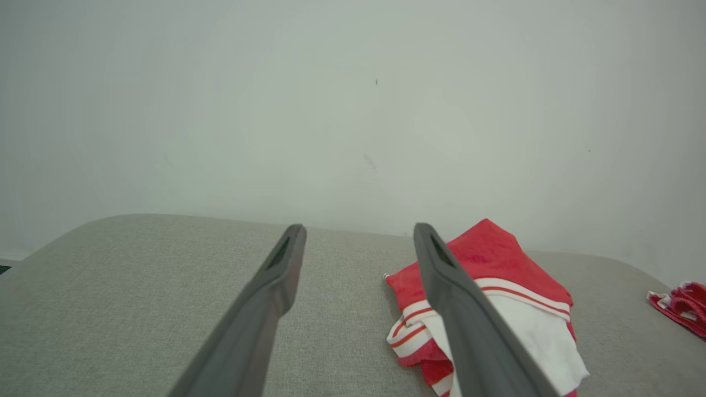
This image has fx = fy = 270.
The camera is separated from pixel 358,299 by 0.28 m.
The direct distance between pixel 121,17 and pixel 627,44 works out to 1.01 m.
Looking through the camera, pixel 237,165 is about 0.56 m away.
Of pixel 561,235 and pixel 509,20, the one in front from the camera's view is pixel 509,20.
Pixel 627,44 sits 0.56 m from the camera.
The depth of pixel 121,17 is 0.45 m.
